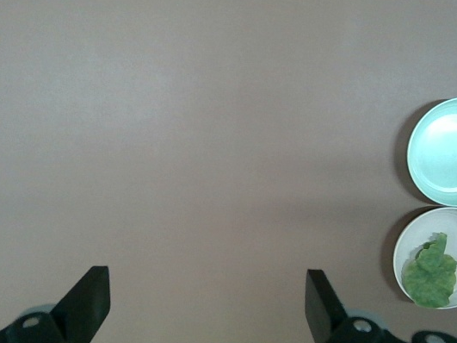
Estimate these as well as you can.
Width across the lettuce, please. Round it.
approximately 10 cm
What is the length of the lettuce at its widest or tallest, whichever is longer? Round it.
approximately 14 cm
